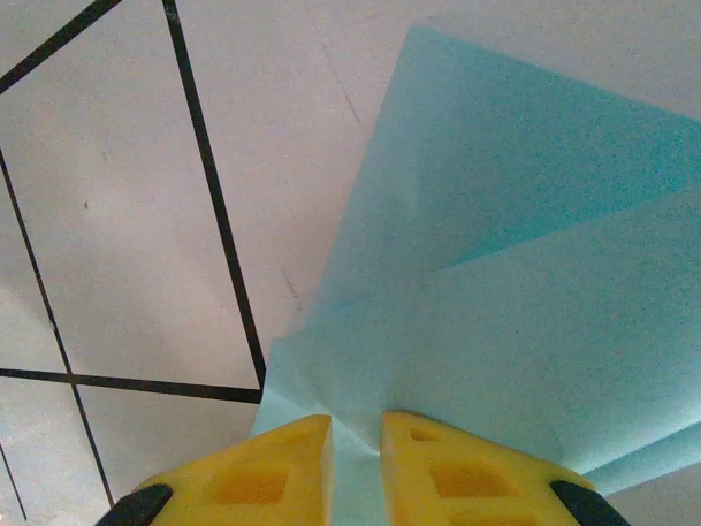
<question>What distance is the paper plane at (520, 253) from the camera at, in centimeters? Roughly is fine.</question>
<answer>The range from the camera to the paper plane at (520, 253) is 7 cm.</answer>
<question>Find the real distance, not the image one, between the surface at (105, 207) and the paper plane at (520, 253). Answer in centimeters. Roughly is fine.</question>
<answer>The distance of the surface at (105, 207) from the paper plane at (520, 253) is about 11 cm.</answer>
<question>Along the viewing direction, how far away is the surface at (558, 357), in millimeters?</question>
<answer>From the viewpoint of this photo, the surface at (558, 357) is 71 mm away.</answer>
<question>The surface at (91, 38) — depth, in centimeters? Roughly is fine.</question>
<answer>Along the camera's viewing axis, the surface at (91, 38) is 11 cm out.</answer>
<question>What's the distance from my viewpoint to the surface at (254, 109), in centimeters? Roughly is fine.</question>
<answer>The camera is separated from the surface at (254, 109) by 9 cm.</answer>
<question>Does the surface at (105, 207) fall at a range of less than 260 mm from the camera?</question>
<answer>yes</answer>
